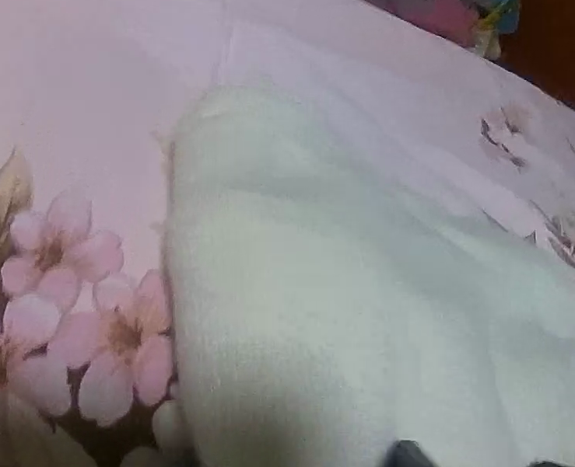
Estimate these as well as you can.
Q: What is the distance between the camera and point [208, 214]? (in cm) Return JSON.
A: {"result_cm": 17.7}
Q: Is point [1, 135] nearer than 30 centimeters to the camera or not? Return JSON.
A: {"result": true}
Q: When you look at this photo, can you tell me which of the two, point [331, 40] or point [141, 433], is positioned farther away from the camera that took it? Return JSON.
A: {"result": "point [331, 40]"}
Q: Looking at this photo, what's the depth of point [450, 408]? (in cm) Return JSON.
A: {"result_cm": 16.8}
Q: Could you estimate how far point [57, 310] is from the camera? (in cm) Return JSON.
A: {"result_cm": 14.9}
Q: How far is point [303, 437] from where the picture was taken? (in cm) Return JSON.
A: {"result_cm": 13.6}
